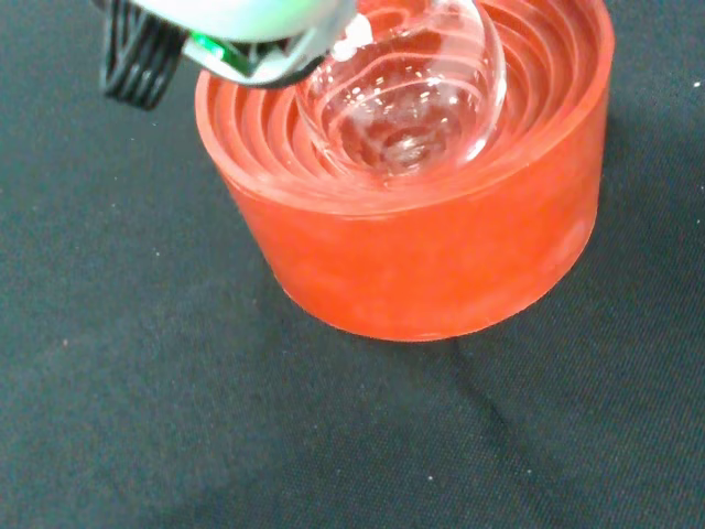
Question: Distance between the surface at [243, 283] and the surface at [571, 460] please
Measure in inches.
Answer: 3.8

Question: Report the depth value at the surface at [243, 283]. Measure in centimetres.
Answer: 18.8

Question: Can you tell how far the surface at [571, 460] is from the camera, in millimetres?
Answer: 141

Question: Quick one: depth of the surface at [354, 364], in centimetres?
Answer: 16.5

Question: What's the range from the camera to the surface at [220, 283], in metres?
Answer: 0.189

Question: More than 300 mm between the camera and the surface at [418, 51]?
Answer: no

